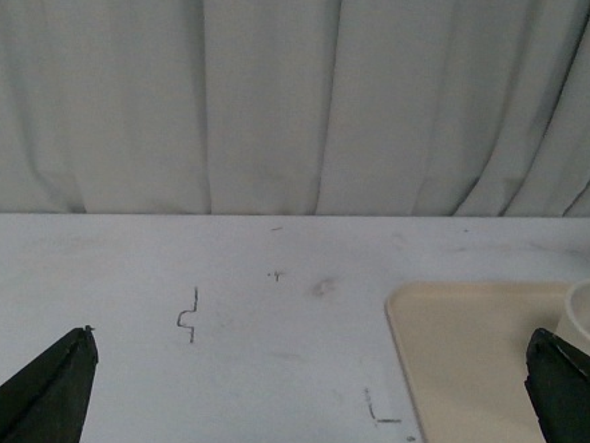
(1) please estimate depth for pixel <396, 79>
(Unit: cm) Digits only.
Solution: 50.2
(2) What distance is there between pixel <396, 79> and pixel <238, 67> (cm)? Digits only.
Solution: 14.7
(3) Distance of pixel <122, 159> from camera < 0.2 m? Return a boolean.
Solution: false
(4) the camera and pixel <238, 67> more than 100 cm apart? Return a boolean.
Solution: false
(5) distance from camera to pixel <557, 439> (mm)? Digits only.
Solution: 95
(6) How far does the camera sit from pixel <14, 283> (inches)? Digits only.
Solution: 19.4
